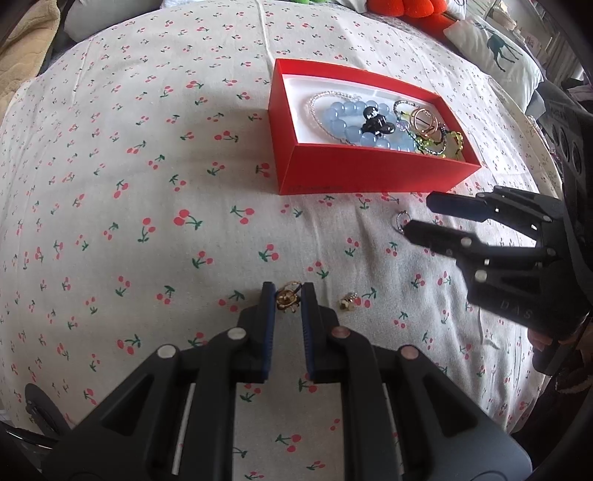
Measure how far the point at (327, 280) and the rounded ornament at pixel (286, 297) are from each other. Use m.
0.031
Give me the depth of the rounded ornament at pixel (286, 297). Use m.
0.127
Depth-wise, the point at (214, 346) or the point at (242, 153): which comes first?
point at (214, 346)
